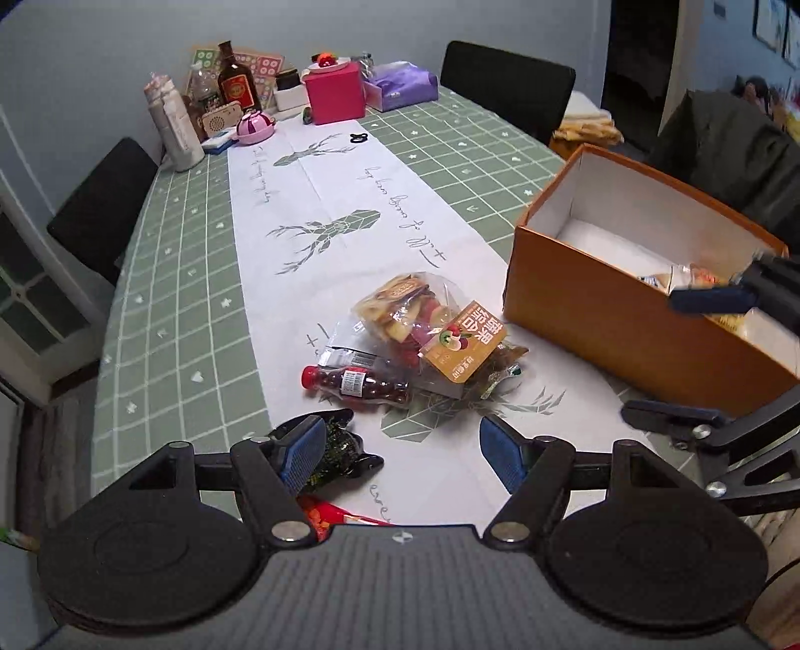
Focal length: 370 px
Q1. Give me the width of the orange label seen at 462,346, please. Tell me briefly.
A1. 3.7 centimetres wide.

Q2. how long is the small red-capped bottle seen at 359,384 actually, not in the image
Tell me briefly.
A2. Approximately 9.7 centimetres.

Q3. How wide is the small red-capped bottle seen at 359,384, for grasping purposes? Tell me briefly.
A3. The small red-capped bottle seen at 359,384: about 2.9 centimetres.

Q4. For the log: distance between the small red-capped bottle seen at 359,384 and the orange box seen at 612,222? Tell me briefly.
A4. The distance is about 37.5 centimetres.

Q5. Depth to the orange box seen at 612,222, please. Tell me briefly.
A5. Maybe 41.1 centimetres.

